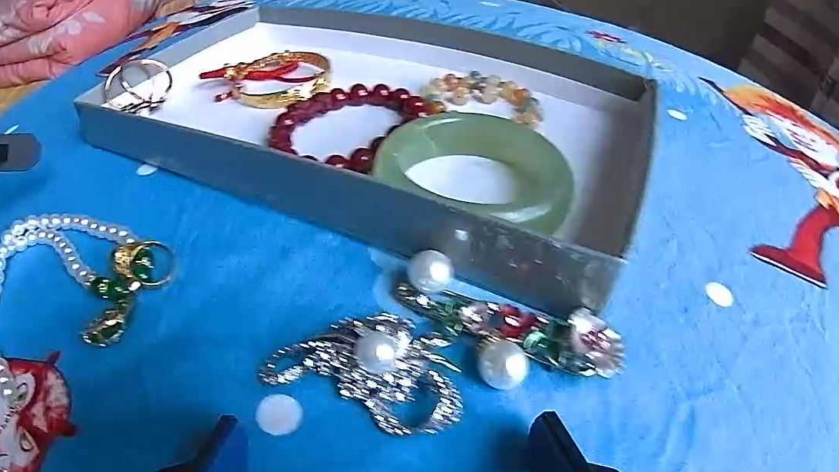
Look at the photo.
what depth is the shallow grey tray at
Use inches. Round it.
5 inches
